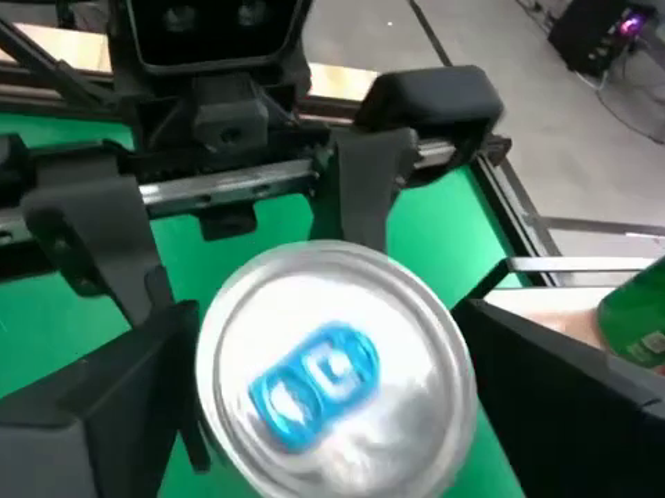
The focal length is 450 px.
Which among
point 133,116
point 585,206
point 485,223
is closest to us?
point 133,116

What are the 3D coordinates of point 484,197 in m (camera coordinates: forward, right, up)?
(0.622, 0.203, 0.070)

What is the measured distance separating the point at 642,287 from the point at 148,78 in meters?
0.298

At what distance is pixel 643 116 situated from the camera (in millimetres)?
2889

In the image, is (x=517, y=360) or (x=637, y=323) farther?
(x=637, y=323)

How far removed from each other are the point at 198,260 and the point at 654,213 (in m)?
2.513

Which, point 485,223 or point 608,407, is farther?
point 485,223

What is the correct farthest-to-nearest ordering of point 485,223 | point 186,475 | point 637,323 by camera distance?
point 485,223, point 186,475, point 637,323

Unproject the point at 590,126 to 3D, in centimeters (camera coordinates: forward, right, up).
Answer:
(266.2, 146.6, 69.9)

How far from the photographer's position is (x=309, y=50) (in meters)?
2.290

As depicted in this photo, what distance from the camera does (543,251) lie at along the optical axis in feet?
1.862

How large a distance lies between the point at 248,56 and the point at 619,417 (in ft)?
0.423

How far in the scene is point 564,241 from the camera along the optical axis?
77.04 inches

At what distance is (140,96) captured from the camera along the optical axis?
0.130 m

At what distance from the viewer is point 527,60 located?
299.0cm

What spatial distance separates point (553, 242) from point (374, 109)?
1.975 m

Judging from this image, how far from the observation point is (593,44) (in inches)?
115.49

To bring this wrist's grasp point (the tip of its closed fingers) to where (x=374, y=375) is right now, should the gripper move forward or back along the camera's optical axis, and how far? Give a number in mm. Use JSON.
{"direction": "back", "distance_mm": 20}

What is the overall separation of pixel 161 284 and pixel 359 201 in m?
0.062

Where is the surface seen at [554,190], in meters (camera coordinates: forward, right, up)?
(2.160, 1.025, 0.274)

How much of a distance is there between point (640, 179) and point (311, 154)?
2824 millimetres

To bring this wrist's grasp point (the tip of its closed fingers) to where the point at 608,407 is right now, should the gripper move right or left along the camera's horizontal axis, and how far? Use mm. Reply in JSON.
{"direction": "right", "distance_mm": 37}

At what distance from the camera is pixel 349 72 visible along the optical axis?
714 mm

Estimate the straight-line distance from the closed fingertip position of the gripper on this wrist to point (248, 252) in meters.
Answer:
0.352

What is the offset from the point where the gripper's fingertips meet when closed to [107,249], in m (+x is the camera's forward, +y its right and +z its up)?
(0.006, -0.062, 0.017)

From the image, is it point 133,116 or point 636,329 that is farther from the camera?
point 636,329

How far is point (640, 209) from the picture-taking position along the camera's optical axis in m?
2.270
